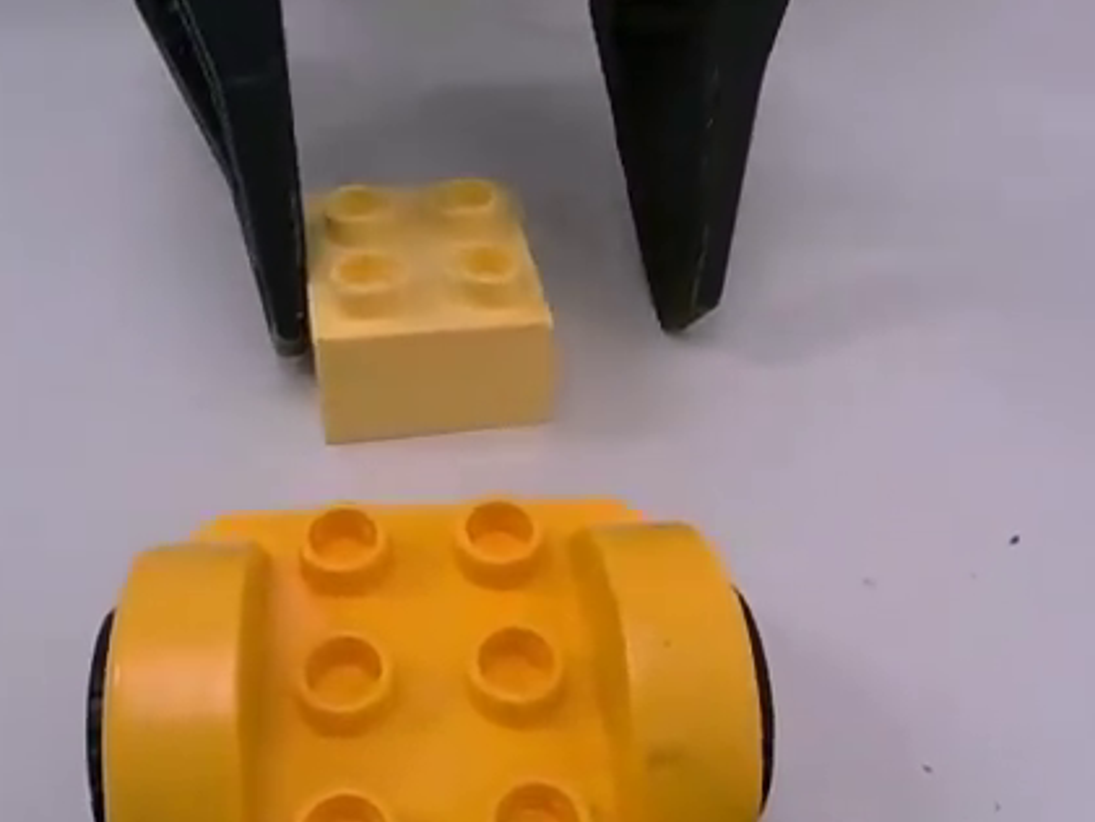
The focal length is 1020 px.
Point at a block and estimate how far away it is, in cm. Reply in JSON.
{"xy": [427, 308], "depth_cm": 13.9}
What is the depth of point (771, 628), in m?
0.13
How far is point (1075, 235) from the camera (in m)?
0.19
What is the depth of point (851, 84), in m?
0.23
